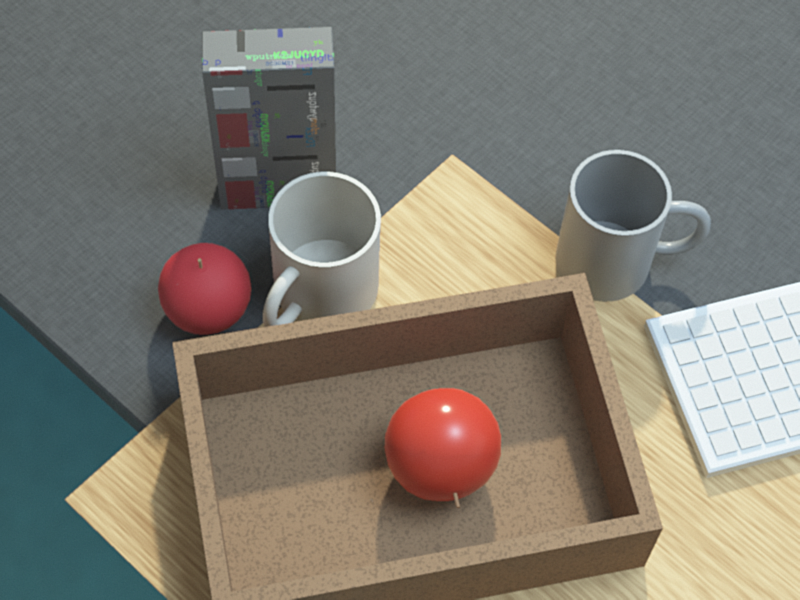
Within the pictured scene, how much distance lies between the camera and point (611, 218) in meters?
1.22

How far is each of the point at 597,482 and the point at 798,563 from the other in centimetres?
15.2

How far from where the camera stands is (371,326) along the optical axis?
1100mm

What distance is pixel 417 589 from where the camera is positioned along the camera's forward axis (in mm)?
1033

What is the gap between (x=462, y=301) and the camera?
110.9 cm

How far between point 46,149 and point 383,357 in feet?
1.11

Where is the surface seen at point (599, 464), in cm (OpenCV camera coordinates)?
(14.5, 11.9, 112.3)

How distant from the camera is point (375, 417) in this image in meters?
1.14

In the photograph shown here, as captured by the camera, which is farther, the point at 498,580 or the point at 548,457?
the point at 548,457

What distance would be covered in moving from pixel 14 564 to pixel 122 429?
0.770 ft

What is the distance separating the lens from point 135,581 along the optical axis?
2.05 metres

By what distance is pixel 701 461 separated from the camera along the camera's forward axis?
112.6cm

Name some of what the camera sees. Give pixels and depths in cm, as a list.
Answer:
- box [268, 109]: 111.9 cm

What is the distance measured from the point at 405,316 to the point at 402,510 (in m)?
0.14

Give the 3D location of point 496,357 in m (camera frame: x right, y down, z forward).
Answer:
(0.073, 0.043, 1.168)

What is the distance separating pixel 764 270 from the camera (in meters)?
1.22

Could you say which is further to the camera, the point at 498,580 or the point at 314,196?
the point at 314,196
